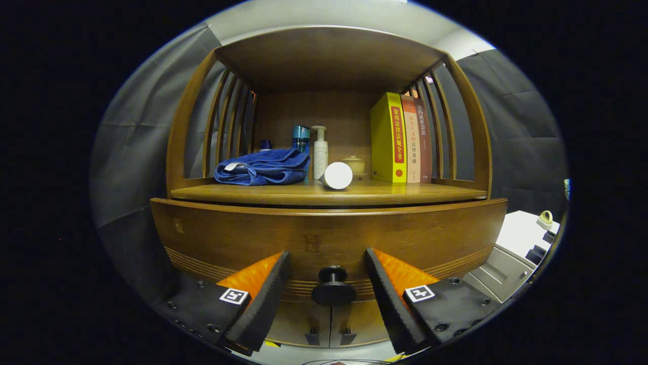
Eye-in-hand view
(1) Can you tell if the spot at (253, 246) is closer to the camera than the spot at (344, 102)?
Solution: yes
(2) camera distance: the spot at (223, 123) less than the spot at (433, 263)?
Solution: no
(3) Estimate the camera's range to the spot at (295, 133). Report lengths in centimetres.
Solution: roughly 45.7 centimetres
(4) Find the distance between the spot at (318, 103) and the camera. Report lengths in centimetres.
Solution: roughly 50.7 centimetres
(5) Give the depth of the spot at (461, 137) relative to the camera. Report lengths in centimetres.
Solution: roughly 75.0 centimetres
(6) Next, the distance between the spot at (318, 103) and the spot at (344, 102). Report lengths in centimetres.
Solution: roughly 9.3 centimetres
